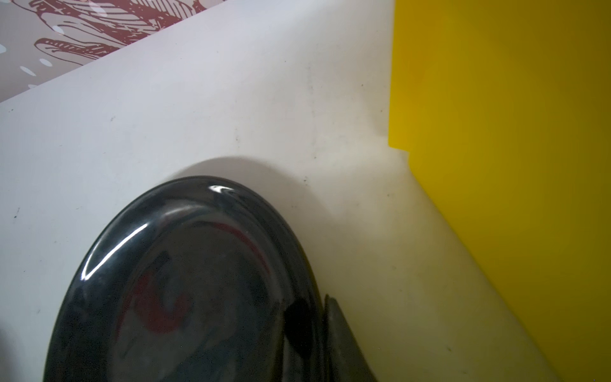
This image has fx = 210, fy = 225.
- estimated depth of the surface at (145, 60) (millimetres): 199
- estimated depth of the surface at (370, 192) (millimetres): 109
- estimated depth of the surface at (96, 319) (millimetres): 120
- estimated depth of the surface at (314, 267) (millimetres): 107
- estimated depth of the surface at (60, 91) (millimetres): 229
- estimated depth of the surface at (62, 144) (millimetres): 201
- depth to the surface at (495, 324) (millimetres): 83
